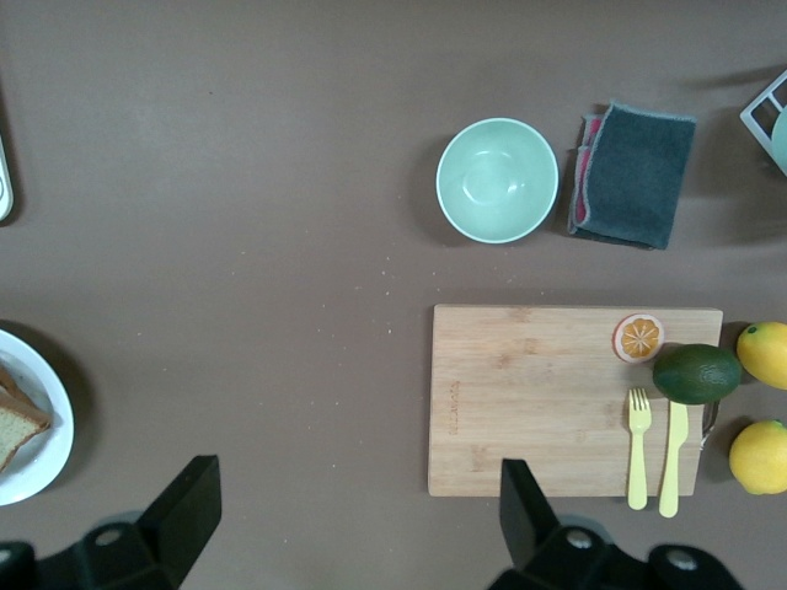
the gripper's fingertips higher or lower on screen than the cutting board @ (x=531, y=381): lower
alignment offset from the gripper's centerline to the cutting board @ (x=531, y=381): right by 17.0 centimeters and down by 8.2 centimeters
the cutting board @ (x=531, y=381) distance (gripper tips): 42.0 centimeters
